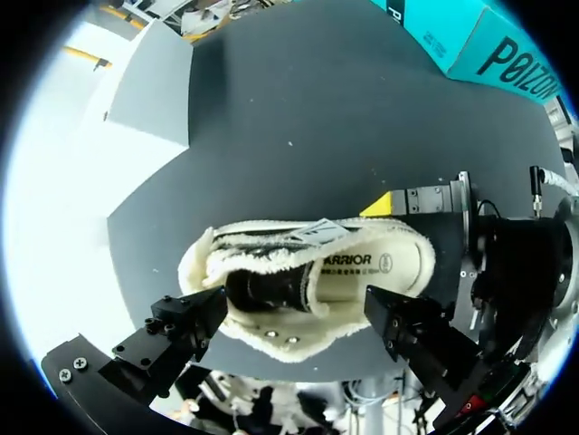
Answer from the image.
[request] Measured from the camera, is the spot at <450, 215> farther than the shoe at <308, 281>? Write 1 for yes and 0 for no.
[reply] 1
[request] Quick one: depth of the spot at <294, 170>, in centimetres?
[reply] 20.0 centimetres
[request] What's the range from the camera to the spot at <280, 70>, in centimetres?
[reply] 19.9 centimetres
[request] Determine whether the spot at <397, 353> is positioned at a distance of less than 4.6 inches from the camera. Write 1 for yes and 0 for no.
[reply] 1
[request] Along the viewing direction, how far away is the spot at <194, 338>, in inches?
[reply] 2.5 inches
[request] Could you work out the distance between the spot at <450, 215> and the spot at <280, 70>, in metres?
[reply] 0.275 metres
